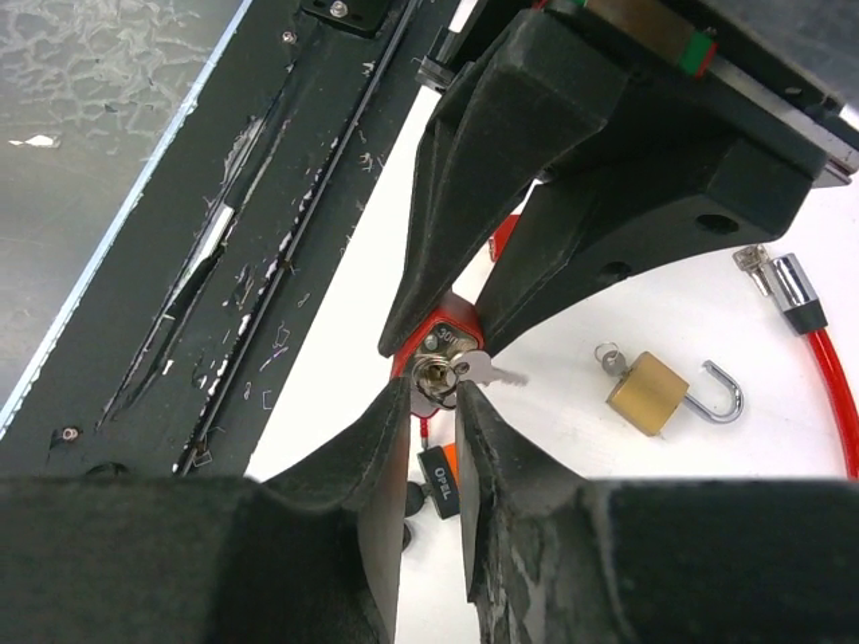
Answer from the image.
Prompt: From the camera's perspective, if the gripper moves sideways to knock the brass padlock at pixel <648, 395> aside, is the gripper side closest to the brass padlock at pixel <648, 395> its left or right?
Response: right

Prompt: Sideways bump of the brass padlock at pixel <648, 395> with the gripper: leading edge is left or right, camera view?
Response: right

Prompt: Leaving out the nearer of the brass padlock at pixel <648, 395> and the silver key at pixel <473, 365> to the camera, is the brass padlock at pixel <648, 395> the one left?
Response: yes

